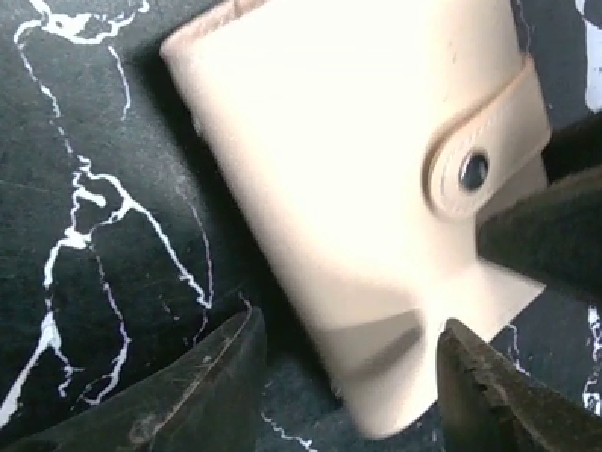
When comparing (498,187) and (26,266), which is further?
(498,187)

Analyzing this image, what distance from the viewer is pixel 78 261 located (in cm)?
12.9

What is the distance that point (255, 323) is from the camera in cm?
14.3

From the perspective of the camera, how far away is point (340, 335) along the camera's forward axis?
0.15 meters

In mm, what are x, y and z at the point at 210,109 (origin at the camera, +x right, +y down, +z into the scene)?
(-16, -21, 120)

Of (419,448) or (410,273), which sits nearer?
(410,273)

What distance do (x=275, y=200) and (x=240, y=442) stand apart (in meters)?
0.05

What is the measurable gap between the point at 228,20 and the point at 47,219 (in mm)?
49

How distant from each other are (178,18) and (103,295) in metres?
0.06

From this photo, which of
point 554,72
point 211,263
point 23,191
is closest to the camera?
point 23,191

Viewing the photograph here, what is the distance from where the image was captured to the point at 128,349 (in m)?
0.14

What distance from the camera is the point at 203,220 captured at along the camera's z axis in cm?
14.0

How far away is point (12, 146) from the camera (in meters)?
0.12

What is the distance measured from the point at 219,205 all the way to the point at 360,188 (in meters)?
0.03

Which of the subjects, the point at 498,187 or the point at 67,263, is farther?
the point at 498,187

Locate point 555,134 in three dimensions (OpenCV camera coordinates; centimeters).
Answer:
(6.8, -2.5, 17.1)

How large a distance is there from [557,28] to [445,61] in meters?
0.06

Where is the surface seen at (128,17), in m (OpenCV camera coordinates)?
(-0.031, -0.038, 0.124)

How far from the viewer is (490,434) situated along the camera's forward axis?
0.09m

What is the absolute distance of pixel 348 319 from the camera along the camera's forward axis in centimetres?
14.5

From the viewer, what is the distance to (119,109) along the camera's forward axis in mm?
126

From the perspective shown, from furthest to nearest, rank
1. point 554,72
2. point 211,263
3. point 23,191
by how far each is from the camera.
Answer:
point 554,72 → point 211,263 → point 23,191
